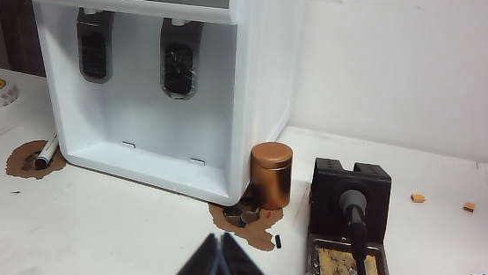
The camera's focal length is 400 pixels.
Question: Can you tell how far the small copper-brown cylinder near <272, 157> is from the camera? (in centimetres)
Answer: The camera is 44 cm from the small copper-brown cylinder near <272, 157>.

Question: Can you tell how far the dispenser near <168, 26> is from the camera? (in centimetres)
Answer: The camera is 39 cm from the dispenser near <168, 26>.

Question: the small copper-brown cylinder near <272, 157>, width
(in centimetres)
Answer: Probably around 4 cm.

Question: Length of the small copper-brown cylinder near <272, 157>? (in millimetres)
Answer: Around 76 mm, longest side.

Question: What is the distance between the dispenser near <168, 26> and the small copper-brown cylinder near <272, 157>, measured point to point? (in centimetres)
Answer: The distance is about 18 cm.

